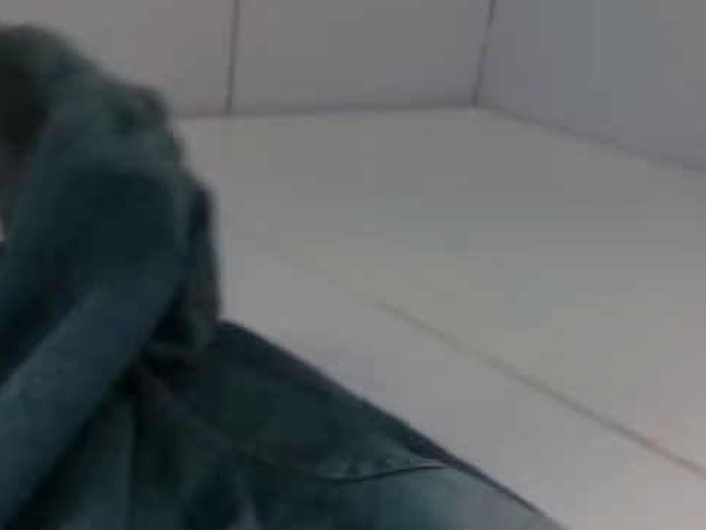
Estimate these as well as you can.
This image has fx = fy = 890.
Which is further into the scene, the surface at (249, 188) or the surface at (464, 452)?
Answer:
It would be the surface at (249, 188).
Depth difference? the surface at (419, 12) vs. the surface at (353, 301).
Answer:
532 mm more distance.
Report the point-to-point distance between the surface at (390, 123) and the surface at (597, 212).
Answer:
345 mm or so.
What distance is the surface at (390, 123) from the camera at?
Answer:
About 1063 mm.
So how far away from us is the surface at (582, 415) in this picture?
Answer:
Maybe 413 mm.
What depth would a depth sensor at the camera report for the surface at (597, 212)?
Answer:
It's roughly 790 mm from the lens.
